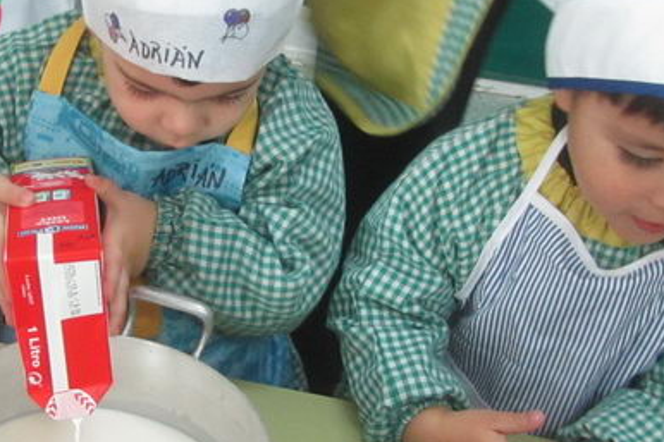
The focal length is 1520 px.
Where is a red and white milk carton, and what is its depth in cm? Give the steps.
Location: (59, 288)
Opposite edges: (50, 159), (67, 420)
Span in pixels = √((67 − 50)² + (420 − 159)²) = 262 px
Physical span ≈ 18.1 cm
Depth = focal length × physical span / span in pixels = 1520 × 18.1 / 262 = 105.0 cm
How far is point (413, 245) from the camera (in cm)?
133.5
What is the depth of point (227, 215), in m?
1.33
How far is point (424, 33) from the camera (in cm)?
140.0
